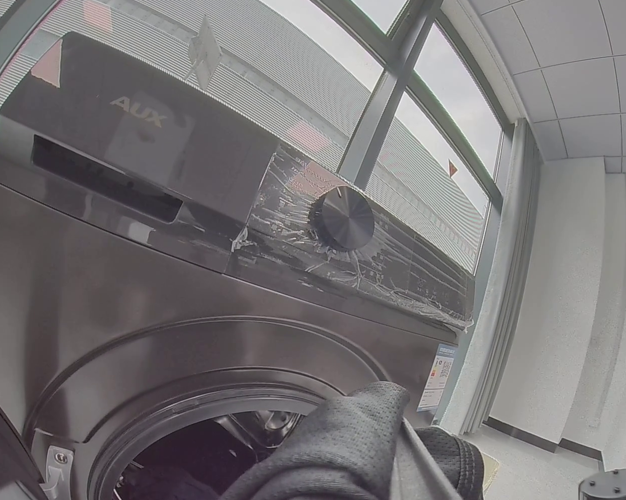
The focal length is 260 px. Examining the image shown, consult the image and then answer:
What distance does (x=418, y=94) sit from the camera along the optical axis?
1328 millimetres

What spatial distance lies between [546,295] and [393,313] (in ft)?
7.88

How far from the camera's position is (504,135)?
6.340ft

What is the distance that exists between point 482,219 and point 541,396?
1.65 m

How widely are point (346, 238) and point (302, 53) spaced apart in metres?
1.21

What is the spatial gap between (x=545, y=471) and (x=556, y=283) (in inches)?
61.64

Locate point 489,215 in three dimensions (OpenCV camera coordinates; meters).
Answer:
(1.479, -0.332, 1.892)

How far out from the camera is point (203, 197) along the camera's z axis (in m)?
0.18

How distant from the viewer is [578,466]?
852 millimetres

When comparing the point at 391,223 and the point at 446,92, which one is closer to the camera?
the point at 391,223

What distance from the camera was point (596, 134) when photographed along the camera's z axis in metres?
1.36

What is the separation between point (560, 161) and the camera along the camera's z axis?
6.115 ft

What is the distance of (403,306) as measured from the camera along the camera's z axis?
0.922ft

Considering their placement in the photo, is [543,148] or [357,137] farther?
[543,148]

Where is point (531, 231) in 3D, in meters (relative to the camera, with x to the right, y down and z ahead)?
(1.983, -0.219, 1.868)

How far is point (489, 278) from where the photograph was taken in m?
1.70

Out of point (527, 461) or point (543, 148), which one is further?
point (543, 148)

